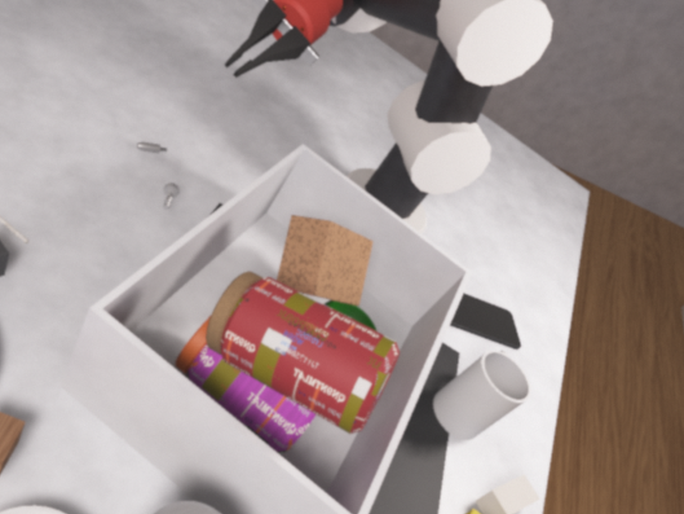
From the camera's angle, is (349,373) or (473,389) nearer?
(349,373)

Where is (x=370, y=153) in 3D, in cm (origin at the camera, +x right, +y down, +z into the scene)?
(4.9, -18.4, 107.0)

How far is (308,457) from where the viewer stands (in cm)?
60.2

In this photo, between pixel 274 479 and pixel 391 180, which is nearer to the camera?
pixel 274 479

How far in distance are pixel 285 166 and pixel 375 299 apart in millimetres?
223

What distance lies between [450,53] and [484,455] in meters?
0.470

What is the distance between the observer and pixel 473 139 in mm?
792

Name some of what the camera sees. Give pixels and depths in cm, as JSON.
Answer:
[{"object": "mug", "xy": [480, 398], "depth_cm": 68.5}, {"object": "phone", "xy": [486, 321], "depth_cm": 89.6}]

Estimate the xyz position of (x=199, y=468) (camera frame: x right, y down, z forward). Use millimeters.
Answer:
(-117, 173, 492)

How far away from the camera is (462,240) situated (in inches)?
40.52

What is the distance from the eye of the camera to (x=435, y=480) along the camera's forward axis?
26.31 inches

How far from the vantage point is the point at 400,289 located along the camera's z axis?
792 millimetres

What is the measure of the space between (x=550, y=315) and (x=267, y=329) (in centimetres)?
66.6

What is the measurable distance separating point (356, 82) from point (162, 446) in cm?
91.8

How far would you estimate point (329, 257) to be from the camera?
0.626m

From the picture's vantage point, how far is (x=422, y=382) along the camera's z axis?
57.9 cm

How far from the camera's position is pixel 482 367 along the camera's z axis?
0.684 m
